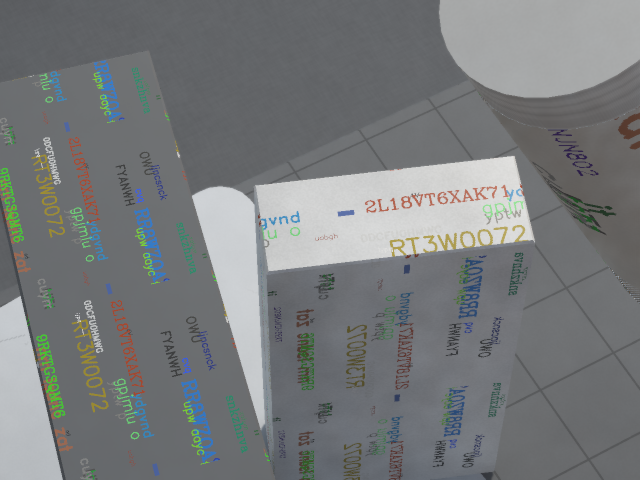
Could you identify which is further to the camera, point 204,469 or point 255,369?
point 255,369

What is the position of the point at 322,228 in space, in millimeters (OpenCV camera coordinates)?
(1, -4, 673)

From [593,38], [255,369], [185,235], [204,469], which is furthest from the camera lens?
[255,369]

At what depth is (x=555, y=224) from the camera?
894 millimetres

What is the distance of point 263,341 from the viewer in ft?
2.47

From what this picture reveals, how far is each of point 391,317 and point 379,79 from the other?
1237 millimetres

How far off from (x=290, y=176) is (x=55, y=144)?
0.34 m

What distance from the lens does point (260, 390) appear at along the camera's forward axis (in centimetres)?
84.7

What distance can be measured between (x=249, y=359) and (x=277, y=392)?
0.12m

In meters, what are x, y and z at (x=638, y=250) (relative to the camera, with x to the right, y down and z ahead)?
(0.084, 0.003, 0.506)

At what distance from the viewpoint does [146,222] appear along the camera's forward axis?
0.56 metres

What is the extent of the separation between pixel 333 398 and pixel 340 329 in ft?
0.17

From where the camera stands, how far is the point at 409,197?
680mm

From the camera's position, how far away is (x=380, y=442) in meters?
0.79

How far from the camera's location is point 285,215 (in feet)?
2.22

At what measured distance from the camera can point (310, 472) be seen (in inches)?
31.52

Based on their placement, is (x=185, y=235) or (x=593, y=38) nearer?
(x=593, y=38)
